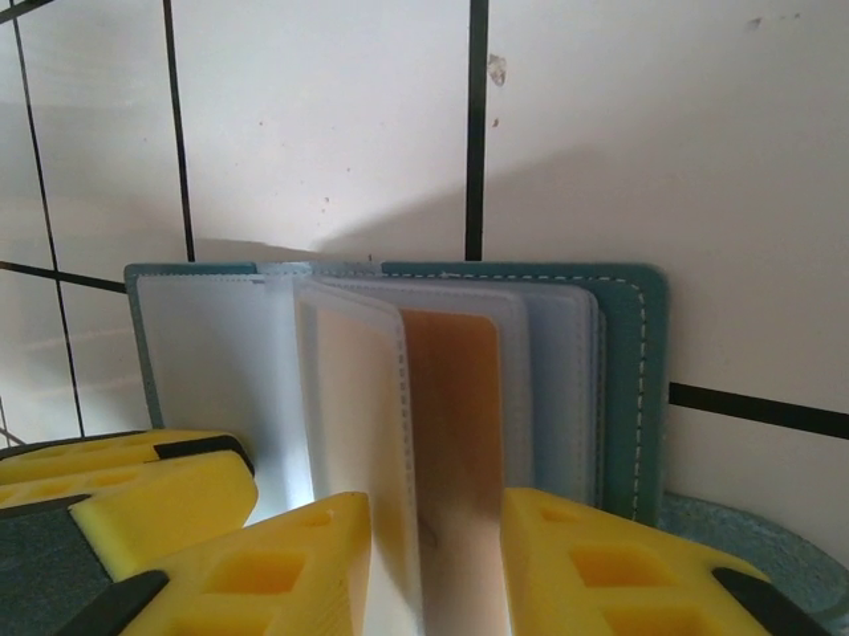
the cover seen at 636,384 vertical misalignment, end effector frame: up: 0.9 inches
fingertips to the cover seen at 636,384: 1.6 inches
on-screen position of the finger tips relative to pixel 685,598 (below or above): above
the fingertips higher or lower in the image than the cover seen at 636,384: lower
